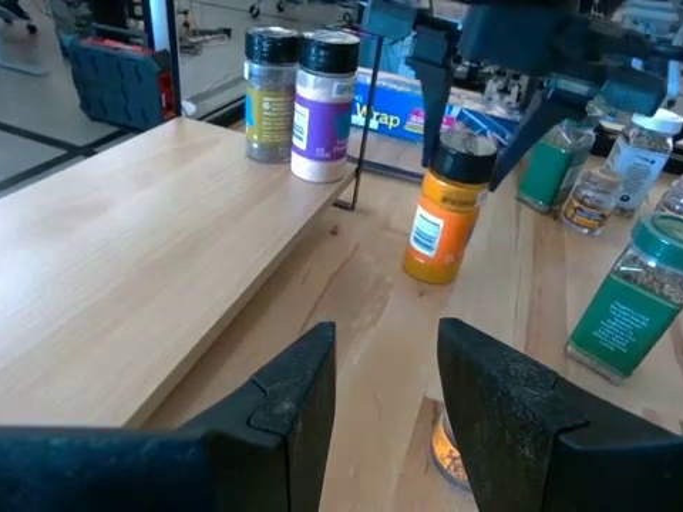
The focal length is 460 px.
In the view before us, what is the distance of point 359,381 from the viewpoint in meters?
0.279

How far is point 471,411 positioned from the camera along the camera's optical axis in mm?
84

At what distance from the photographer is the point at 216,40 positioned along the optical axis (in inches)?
148.49

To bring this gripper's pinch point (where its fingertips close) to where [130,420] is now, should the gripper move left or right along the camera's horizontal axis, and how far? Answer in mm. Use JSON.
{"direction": "left", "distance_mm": 101}

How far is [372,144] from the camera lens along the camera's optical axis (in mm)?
579

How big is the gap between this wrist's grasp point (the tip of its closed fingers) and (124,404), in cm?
14.6

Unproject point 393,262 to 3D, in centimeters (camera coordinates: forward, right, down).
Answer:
(38.2, 4.3, 0.5)

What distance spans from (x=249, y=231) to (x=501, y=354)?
256 millimetres

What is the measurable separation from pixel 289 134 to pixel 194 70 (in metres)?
3.164

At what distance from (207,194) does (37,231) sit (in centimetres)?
11.4

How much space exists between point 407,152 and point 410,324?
0.303 meters

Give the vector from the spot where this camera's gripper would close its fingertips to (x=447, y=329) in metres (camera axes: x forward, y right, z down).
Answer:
(-0.010, 0.013, -0.004)

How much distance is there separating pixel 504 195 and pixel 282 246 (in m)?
0.299

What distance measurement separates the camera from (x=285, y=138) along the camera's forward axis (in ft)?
1.303

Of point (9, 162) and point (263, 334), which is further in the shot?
point (9, 162)

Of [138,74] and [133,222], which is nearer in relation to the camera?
[133,222]

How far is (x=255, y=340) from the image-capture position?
0.972 ft

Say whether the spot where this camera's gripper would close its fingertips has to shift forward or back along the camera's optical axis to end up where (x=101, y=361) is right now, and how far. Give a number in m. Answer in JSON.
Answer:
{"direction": "forward", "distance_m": 0.108}

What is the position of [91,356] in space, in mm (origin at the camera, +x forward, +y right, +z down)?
(219, -120, 48)

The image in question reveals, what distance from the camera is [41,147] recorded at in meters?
2.102

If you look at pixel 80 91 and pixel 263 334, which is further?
pixel 80 91

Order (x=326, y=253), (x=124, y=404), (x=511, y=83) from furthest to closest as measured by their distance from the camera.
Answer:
(x=511, y=83) > (x=326, y=253) > (x=124, y=404)

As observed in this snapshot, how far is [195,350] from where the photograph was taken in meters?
0.234

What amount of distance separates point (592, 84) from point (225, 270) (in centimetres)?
23.7

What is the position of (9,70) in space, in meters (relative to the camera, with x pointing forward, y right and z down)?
(2.826, -2.055, -1.149)

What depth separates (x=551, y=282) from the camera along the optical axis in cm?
38.4

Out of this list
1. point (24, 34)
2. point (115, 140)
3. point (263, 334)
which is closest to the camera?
point (263, 334)
